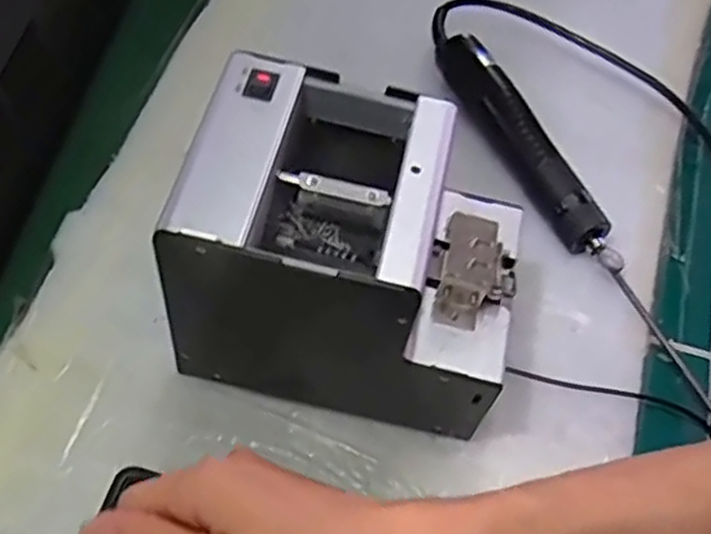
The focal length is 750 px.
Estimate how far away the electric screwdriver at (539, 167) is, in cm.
55.1
